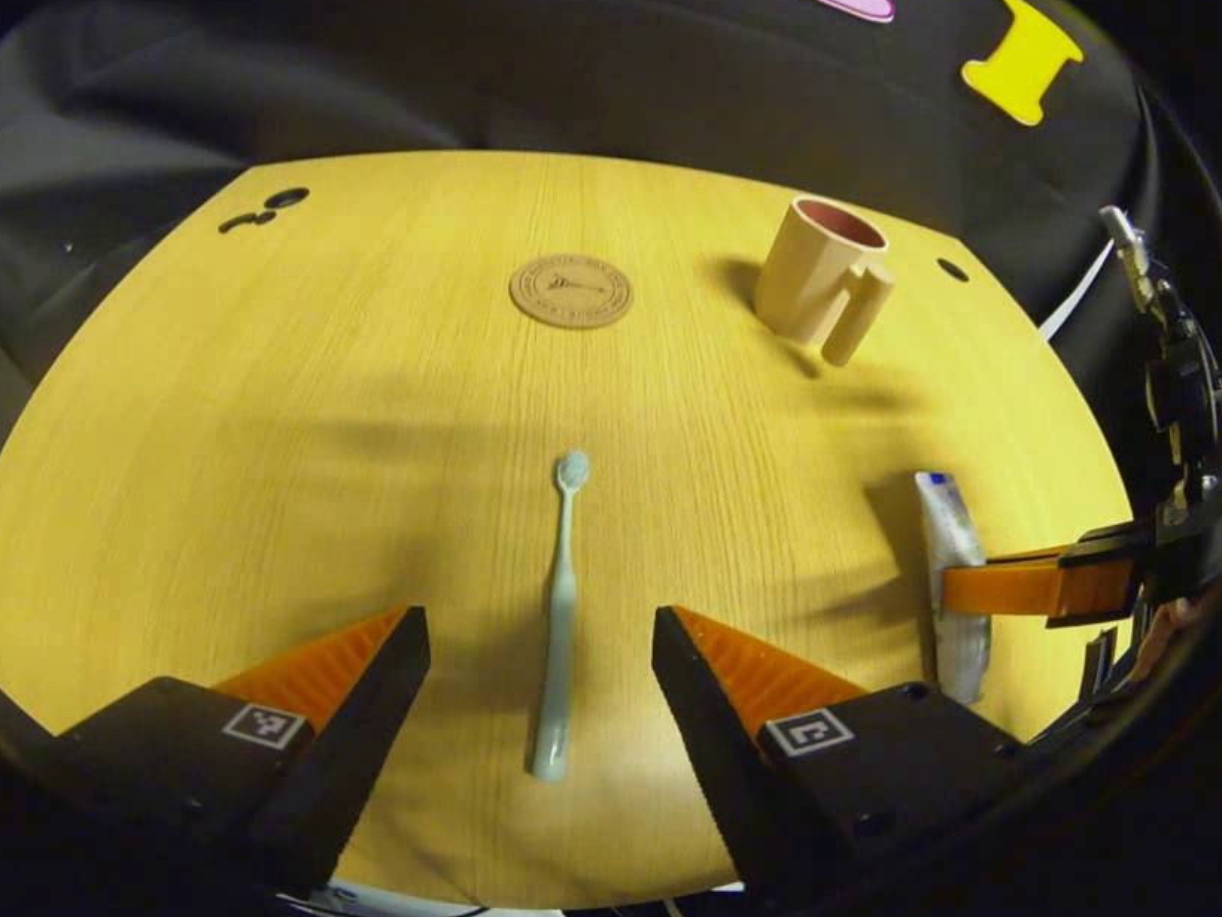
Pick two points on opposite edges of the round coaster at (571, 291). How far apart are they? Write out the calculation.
Real size ≈ 9.4 cm
Edge pixels: (508, 291), (632, 291)
Apparent size = 632 - 508 = 124 px
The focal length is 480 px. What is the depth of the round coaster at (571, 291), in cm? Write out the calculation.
Distance from the camera = focal length × real size / apparent size = 480 × 9.4 / 124 = 36.4 cm
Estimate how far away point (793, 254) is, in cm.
28.4
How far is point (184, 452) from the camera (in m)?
0.219
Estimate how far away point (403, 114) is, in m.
0.471
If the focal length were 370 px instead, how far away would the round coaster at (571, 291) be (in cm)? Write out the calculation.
Distance from the camera = focal length × real size / apparent size = 370 × 9.4 / 124 = 28.0 cm
